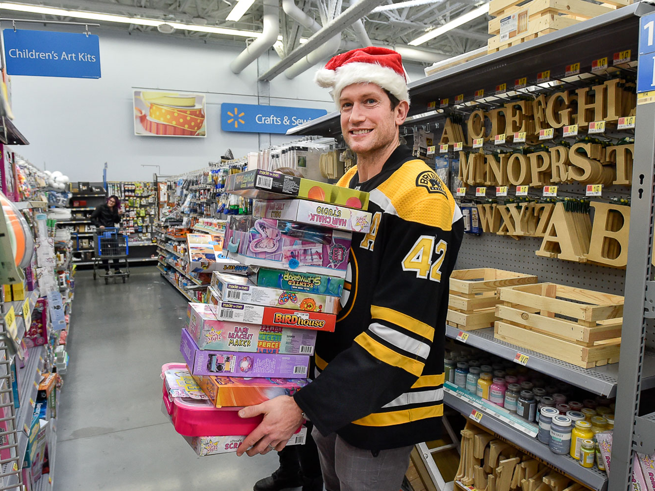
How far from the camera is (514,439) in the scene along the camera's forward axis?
219 centimetres

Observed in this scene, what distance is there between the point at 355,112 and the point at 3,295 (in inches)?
57.3

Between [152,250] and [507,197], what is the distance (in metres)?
13.0

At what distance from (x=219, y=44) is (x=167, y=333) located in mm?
11100

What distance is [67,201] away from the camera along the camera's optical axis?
41.1ft

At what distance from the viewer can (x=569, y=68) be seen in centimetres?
242

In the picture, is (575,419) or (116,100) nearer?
(575,419)

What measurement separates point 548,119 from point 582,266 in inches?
31.7

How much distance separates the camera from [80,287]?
33.6 ft

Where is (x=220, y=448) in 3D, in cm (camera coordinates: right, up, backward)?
(-28, -54, -126)

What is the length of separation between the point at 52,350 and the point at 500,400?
387cm

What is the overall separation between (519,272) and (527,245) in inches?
7.3

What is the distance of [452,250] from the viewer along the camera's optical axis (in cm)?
136

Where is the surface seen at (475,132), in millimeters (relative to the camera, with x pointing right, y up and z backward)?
(936, 715, -2973)

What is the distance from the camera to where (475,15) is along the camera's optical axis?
10.6 m

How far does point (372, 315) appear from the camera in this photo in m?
1.26

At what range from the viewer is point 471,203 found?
10.4 feet

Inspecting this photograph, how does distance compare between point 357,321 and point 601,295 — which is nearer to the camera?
point 357,321

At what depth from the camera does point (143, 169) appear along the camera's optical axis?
14150 millimetres

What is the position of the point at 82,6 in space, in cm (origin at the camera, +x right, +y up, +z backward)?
(-593, 578, -1158)

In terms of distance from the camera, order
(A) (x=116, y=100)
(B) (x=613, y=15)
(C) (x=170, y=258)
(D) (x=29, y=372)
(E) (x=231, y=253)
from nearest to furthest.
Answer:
(E) (x=231, y=253) → (B) (x=613, y=15) → (D) (x=29, y=372) → (C) (x=170, y=258) → (A) (x=116, y=100)

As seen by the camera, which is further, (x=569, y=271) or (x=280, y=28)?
(x=280, y=28)

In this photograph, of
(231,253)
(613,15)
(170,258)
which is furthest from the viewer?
(170,258)
